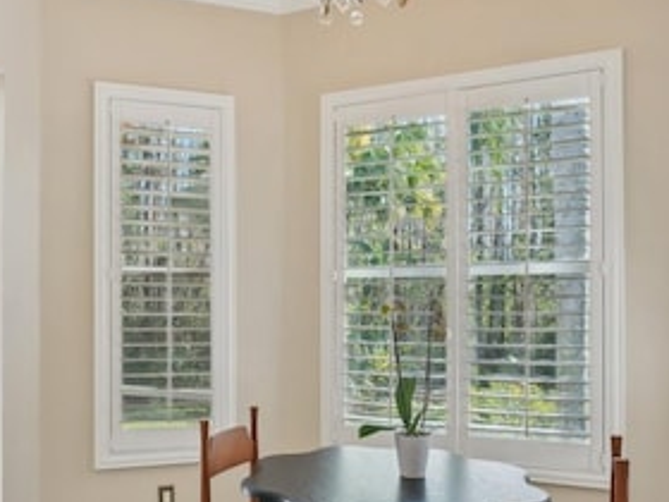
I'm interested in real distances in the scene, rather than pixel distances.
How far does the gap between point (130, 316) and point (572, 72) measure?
2.36m

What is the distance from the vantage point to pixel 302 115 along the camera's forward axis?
4.04m

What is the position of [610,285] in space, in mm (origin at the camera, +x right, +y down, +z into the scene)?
(1186, 160, 3344)

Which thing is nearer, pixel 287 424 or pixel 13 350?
pixel 13 350

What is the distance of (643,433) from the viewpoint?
3.27 metres

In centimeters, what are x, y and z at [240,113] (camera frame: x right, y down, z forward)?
(-51, -72, 397)

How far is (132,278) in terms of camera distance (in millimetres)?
3672

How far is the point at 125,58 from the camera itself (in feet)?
12.3

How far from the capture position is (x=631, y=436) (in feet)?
10.8

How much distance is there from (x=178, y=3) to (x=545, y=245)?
2194 millimetres

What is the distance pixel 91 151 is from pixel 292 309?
1311mm

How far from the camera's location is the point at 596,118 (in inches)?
134

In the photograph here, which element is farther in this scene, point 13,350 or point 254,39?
point 254,39

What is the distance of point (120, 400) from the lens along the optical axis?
11.8 feet

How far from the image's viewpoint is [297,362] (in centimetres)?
394

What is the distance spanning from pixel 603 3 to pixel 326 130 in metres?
1.39

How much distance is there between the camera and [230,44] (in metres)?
3.98

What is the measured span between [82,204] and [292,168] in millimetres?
1123

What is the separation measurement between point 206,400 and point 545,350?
1.68 m

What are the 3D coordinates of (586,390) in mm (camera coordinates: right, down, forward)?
(1095, 622, 3341)
